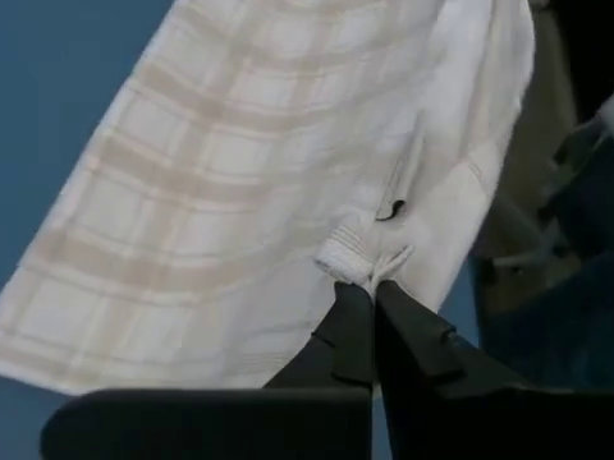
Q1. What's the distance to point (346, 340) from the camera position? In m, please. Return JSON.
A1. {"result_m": 0.071}

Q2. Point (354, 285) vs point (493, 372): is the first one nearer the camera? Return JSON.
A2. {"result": false}

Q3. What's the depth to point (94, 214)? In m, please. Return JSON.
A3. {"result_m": 0.288}

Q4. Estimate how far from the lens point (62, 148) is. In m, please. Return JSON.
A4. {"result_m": 0.316}

